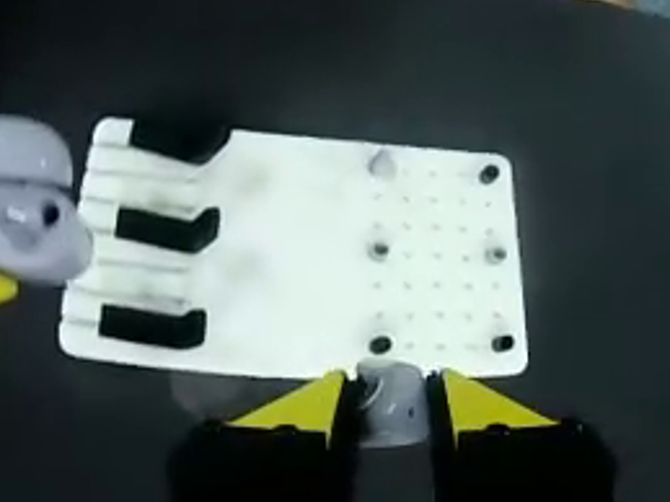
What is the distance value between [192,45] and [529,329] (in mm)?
320

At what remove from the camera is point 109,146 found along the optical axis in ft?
1.138

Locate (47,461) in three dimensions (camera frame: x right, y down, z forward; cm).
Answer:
(-18.1, 13.5, 29.0)

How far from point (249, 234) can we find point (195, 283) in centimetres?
4.7

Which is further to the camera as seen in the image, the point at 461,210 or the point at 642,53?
the point at 642,53

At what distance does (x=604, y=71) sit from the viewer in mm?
432

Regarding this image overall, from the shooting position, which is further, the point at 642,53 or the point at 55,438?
the point at 642,53

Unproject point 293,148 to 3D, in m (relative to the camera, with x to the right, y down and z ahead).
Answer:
(-0.028, -0.068, 0.365)

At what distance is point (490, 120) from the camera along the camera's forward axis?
0.399 m

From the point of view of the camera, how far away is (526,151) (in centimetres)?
39.5

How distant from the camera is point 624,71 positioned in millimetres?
435

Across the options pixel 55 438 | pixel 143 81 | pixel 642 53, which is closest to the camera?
pixel 55 438

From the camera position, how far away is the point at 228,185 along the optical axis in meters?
0.351

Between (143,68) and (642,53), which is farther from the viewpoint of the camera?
(642,53)

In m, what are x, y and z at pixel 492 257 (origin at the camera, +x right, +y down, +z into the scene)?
(0.104, 0.005, 0.355)

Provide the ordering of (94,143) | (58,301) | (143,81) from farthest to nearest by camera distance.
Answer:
(143,81)
(94,143)
(58,301)

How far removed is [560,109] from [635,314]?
6.99 inches

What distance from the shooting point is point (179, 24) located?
39.1 cm

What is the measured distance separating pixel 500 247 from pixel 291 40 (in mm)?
221

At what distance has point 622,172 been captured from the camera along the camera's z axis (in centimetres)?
40.1

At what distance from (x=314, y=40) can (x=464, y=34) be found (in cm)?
12.7

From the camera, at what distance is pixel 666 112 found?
16.85 inches

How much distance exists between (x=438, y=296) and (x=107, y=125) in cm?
25.2
